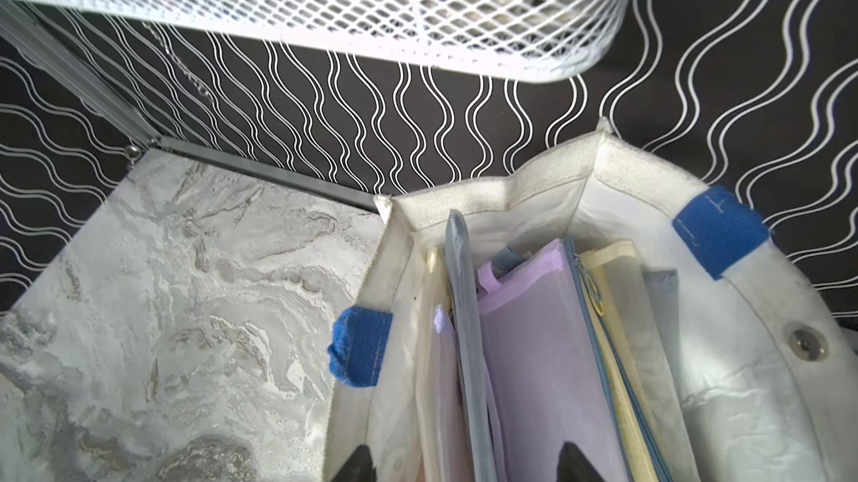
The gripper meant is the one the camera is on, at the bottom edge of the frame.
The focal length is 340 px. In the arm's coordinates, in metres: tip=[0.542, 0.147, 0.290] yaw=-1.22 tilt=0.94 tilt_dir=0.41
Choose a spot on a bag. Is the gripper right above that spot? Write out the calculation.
Bag: at (729, 370)
Where the gripper would land: (489, 461)
Error right in the picture ≈ 0.138 m
Error up in the picture ≈ 0.045 m
Picture right, in the arm's axes = (cos(yaw), sin(yaw)) = (cos(-1.22), sin(-1.22)) = (0.344, -0.939)
Picture up, in the arm's axes = (-sin(yaw), cos(yaw)) = (0.939, 0.344)
Move = error right × picture right + error up × picture up = 0.138 × (0.344, -0.939) + 0.045 × (0.939, 0.344) = (0.090, -0.114) m
New position = tip + move = (0.542, 0.147) + (0.090, -0.114) = (0.632, 0.033) m
Length of the move = √(0.090² + (-0.114)²) = 0.145 m
Lined up (within 0.02 m)? 0.145 ≥ 0.02, so no
